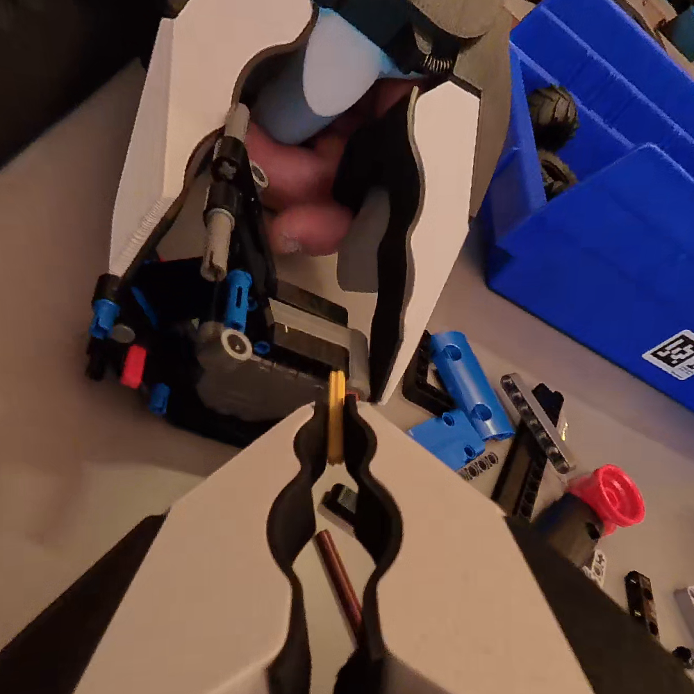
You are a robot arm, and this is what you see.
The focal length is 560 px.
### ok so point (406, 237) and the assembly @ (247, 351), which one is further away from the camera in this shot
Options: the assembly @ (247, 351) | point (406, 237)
point (406, 237)

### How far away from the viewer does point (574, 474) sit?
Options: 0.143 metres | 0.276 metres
0.276 metres

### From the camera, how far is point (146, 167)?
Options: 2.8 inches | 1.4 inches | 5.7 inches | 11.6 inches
5.7 inches

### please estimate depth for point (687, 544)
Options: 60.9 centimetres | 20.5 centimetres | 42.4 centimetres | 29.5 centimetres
29.5 centimetres

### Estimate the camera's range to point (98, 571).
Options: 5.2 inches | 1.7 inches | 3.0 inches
3.0 inches

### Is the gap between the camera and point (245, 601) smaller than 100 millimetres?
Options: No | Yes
Yes

